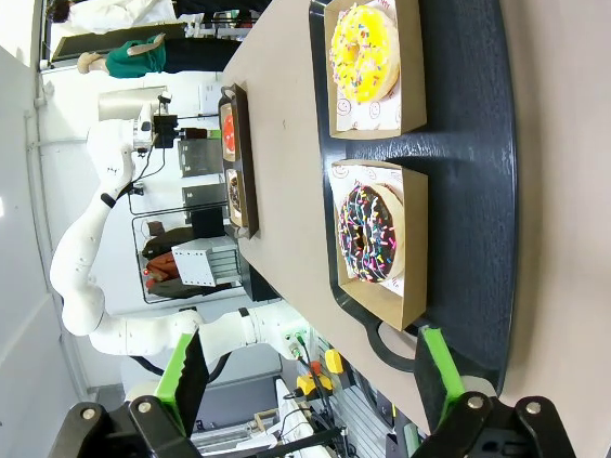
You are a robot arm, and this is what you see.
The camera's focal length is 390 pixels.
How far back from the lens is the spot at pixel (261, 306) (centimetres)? 115.7 centimetres
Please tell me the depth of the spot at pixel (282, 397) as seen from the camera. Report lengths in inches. 53.1 inches
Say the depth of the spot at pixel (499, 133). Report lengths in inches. 9.4 inches
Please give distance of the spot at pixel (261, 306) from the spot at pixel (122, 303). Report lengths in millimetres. 3554 millimetres
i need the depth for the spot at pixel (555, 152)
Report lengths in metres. 0.204 metres
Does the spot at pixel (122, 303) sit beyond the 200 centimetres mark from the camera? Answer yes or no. yes
